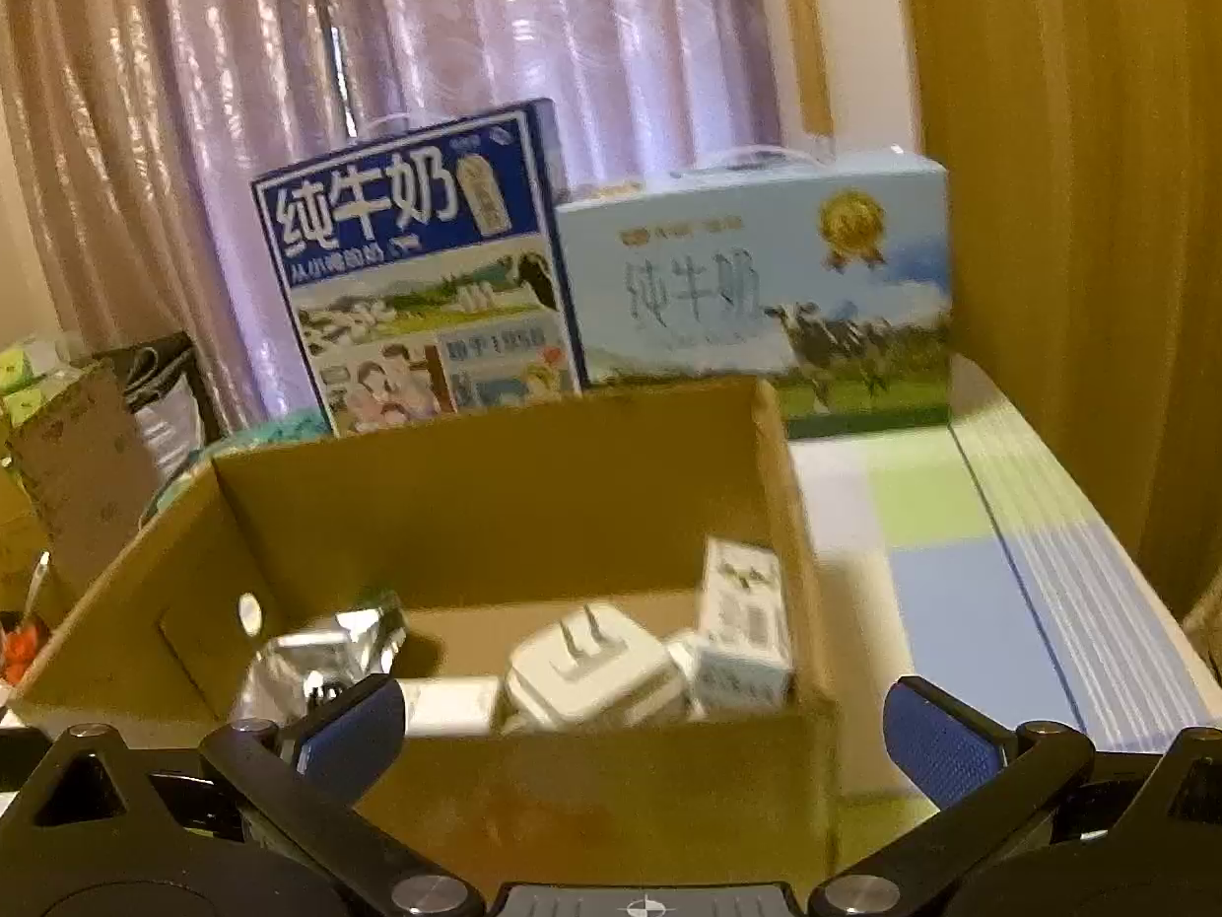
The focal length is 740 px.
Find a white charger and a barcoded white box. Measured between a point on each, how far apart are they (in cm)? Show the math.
White charger: pixel (594, 670), depth ≈ 30.2 cm
Barcoded white box: pixel (747, 666), depth ≈ 28.9 cm
Gap across the image ≈ 6.2 cm
Depth gap = 30.2 − 28.9 = 1.3 cm
Total distance = √(gap across the image² + depth gap²) = √(6.2² + 1.3²) = 6.3 cm
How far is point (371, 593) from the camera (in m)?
0.44
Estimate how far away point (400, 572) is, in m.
0.43
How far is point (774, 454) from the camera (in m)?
0.30
